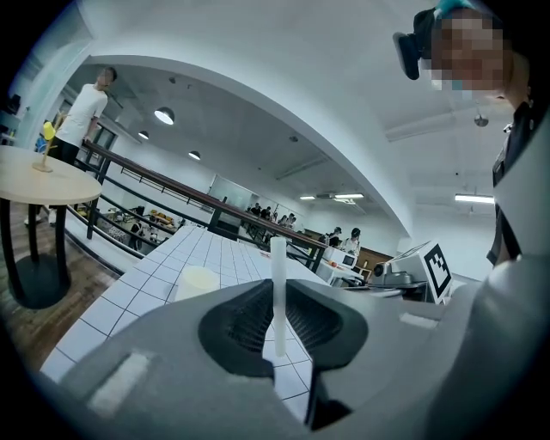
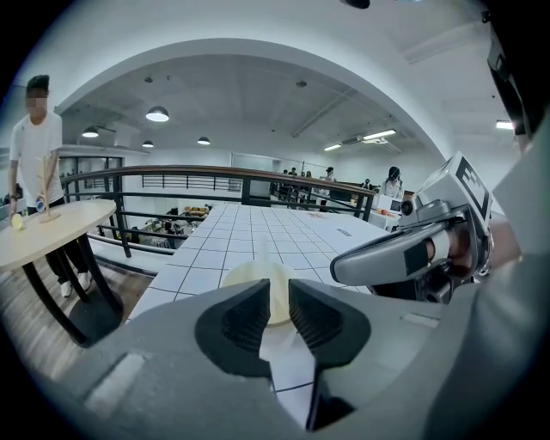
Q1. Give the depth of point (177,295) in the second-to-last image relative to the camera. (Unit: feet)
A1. 0.7 ft.

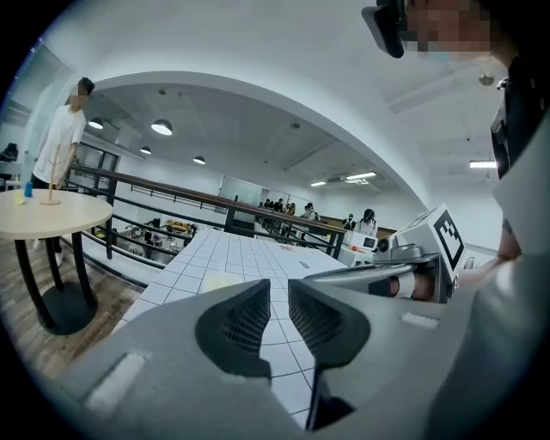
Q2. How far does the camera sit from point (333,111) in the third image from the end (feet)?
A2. 4.5 ft.

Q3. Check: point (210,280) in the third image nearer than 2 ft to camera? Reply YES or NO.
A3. YES.

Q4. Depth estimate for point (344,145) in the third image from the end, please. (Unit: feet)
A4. 4.8 ft.

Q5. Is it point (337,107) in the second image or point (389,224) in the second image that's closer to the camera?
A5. Point (389,224) in the second image.

